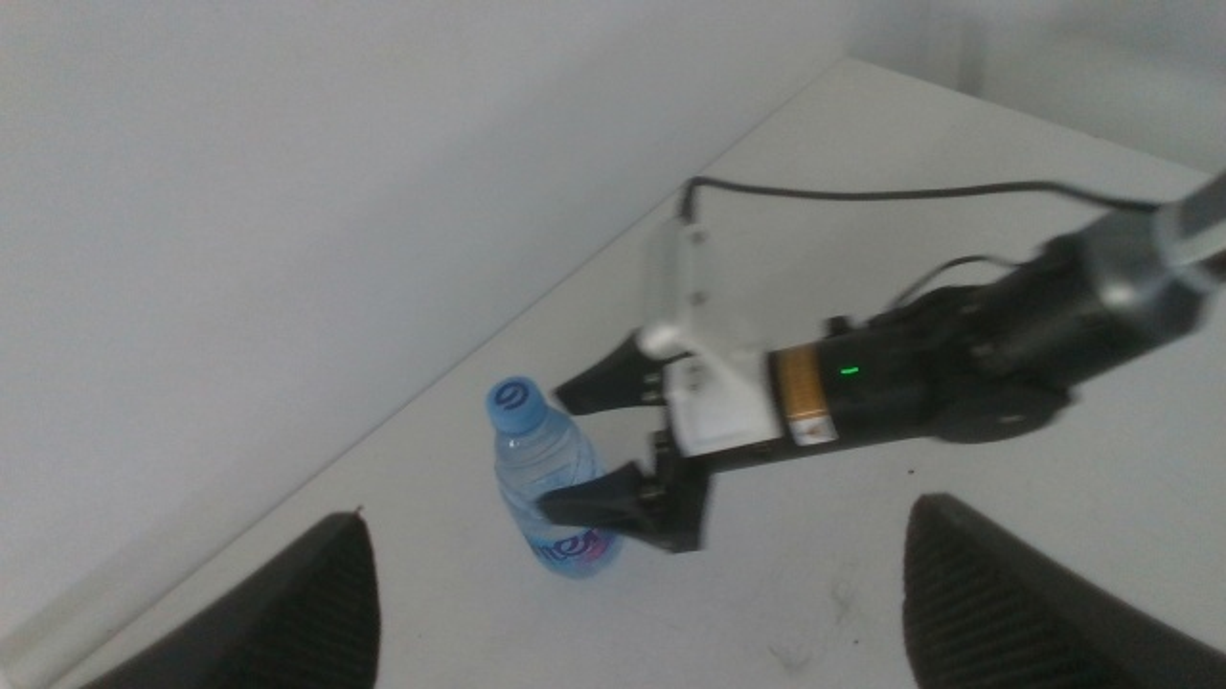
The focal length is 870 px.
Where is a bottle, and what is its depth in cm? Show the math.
Location: (546, 477)
Opposite edges: (503, 500), (596, 454)
Span in the image = √((596 − 503)² + (500 − 454)²) = 104 px
Real span ≈ 6.0 cm
Depth = focal length × real span / span in the image = 870 × 6.0 / 104 = 50.2 cm
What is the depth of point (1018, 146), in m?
0.740
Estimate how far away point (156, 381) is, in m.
0.569
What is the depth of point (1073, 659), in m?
0.079
